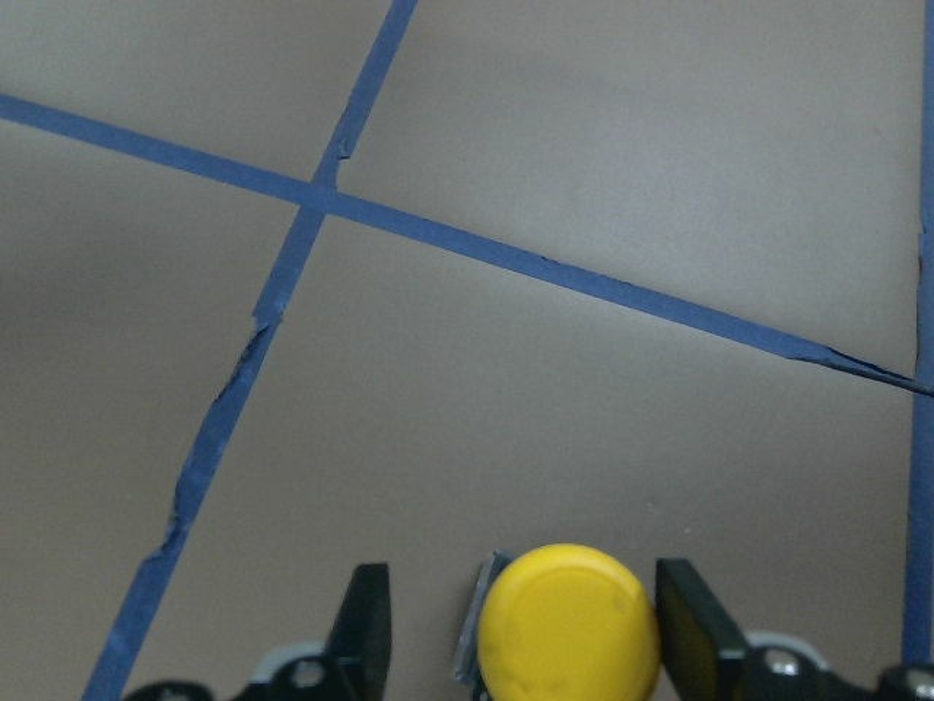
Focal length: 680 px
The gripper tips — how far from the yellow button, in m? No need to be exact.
Something like 0.02 meters.
